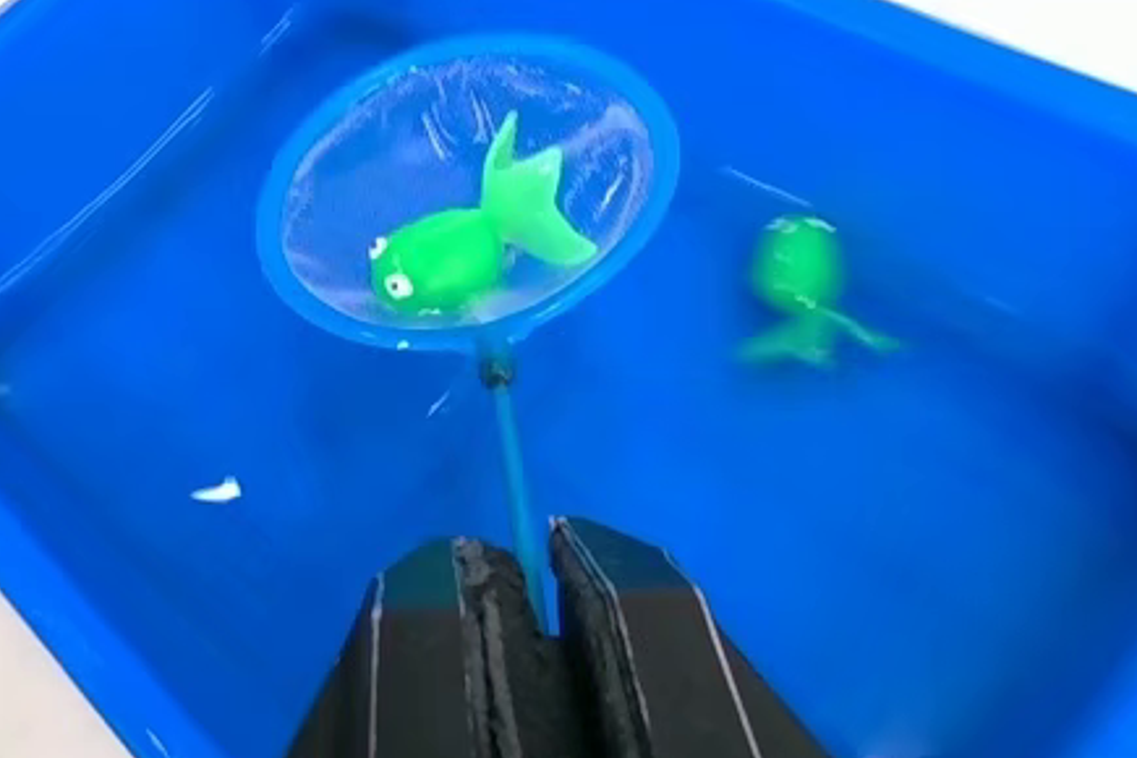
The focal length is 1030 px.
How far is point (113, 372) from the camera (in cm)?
27.3
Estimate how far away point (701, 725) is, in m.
0.063
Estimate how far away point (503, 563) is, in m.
0.084
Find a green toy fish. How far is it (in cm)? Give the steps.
Location: (795, 267)
Edge pixels: (818, 364), (828, 223)
Size in pixels = √((828 - 818)² + (364 - 223)²) = 141 px
Actual size ≈ 3.1 cm
Depth = focal length × actual size / size in pixels = 1030 × 3.1 / 141 = 22.6 cm
